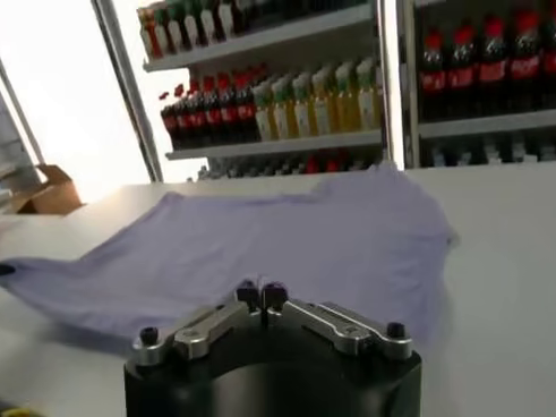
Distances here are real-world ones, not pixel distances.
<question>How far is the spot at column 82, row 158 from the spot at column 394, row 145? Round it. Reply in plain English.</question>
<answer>The spot at column 82, row 158 and the spot at column 394, row 145 sit about 251 centimetres from each other.</answer>
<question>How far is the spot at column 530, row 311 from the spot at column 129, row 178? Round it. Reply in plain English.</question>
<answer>The spot at column 530, row 311 and the spot at column 129, row 178 sit about 269 centimetres from each other.</answer>
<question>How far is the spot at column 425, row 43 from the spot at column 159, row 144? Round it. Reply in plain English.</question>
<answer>The spot at column 425, row 43 and the spot at column 159, row 144 sit about 178 centimetres from each other.</answer>
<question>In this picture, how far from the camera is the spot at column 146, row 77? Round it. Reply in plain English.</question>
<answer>The camera is separated from the spot at column 146, row 77 by 222 centimetres.</answer>
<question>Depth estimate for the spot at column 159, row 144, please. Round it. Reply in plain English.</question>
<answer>Seen from the camera, the spot at column 159, row 144 lies at a depth of 241 centimetres.</answer>
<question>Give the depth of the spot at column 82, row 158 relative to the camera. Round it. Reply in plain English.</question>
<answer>The range from the camera to the spot at column 82, row 158 is 279 centimetres.</answer>
